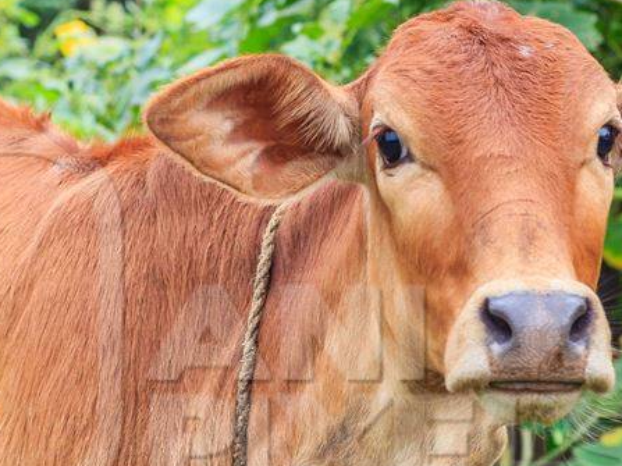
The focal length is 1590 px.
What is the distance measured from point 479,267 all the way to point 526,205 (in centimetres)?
12

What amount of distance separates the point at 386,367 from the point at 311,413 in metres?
0.18

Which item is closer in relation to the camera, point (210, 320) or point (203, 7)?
point (210, 320)

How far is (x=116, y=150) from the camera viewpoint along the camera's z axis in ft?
10.9

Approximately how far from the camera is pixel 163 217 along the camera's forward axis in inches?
120

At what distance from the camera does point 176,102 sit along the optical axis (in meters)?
2.57

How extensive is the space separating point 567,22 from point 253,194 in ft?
6.89

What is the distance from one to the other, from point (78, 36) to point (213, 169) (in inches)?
130

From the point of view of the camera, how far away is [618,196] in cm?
497

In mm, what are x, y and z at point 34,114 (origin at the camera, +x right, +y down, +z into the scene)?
(-640, -275, 3653)

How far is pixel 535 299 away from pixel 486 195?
0.23 m

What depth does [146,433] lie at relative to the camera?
2860 mm

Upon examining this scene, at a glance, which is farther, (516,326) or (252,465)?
(252,465)

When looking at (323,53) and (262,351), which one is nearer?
(262,351)

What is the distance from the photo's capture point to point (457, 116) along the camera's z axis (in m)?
2.49

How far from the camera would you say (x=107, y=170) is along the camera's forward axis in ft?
10.6

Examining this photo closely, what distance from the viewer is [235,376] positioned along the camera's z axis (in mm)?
2864

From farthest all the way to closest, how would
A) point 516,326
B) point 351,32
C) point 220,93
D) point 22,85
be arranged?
point 22,85 → point 351,32 → point 220,93 → point 516,326

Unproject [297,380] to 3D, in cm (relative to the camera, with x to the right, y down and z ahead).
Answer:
(-2, 26, 280)

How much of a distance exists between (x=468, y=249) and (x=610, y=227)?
2.60 meters

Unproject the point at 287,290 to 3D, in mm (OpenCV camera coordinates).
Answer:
(-43, 103, 2870)

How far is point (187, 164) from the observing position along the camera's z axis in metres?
2.65

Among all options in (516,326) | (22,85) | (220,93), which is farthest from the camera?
(22,85)
